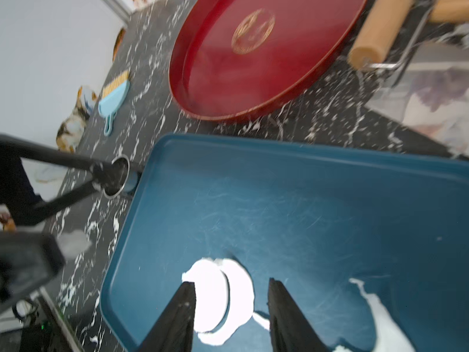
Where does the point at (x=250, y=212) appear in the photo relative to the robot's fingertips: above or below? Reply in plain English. The point at (x=250, y=212) appears above the robot's fingertips in the photo.
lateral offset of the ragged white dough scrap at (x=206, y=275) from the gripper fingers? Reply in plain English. The off-center distance of the ragged white dough scrap at (x=206, y=275) from the gripper centerline is 29 mm left.
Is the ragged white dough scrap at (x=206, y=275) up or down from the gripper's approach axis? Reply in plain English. For pointing at the ragged white dough scrap at (x=206, y=275), the required vertical shift in the gripper frame is down.
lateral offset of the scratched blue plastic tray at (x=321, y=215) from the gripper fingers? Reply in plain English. The off-center distance of the scratched blue plastic tray at (x=321, y=215) from the gripper centerline is 79 mm right.
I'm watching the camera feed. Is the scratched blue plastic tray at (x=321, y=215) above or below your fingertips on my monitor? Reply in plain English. In the photo, the scratched blue plastic tray at (x=321, y=215) is above the fingertips.
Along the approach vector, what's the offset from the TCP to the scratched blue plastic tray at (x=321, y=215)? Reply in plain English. Along the tool axis, the scratched blue plastic tray at (x=321, y=215) sits beyond the tool tip by 82 mm.
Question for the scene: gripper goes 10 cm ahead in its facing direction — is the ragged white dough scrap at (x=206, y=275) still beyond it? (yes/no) No.
